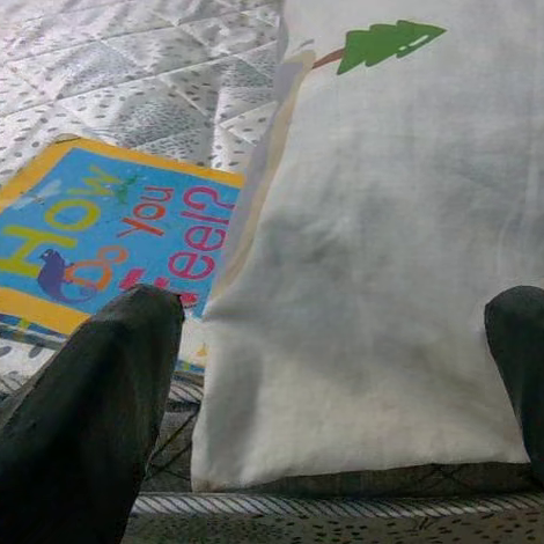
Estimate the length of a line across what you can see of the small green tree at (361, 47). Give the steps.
Real size ~ 5.5 cm
Opposite edges: (317, 60), (437, 27)
Apparent size = sqrt((437 - 317)**2 + (60 - 27)**2) = 124 px
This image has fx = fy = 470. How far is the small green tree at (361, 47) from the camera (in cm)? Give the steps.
Depth = focal length * real size / apparent size = 470 * 5.5 / 124 = 20.8 cm
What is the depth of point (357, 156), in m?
0.18
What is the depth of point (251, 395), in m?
0.21
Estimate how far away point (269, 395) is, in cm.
20.7
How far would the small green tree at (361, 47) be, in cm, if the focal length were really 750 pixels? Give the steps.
Depth = focal length * real size / apparent size = 750 * 5.5 / 124 = 33.3 cm
